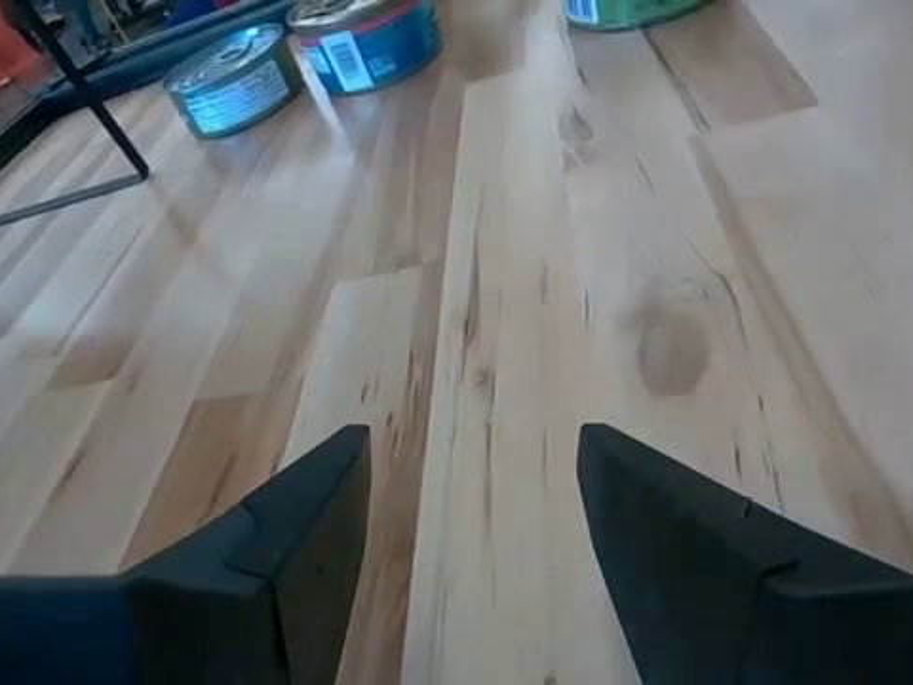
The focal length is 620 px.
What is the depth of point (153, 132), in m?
0.443
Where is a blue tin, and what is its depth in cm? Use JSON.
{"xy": [369, 39], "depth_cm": 33.1}
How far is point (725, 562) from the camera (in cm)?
6.3
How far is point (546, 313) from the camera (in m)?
0.183
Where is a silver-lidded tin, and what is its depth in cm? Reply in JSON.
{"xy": [234, 84], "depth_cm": 36.3}
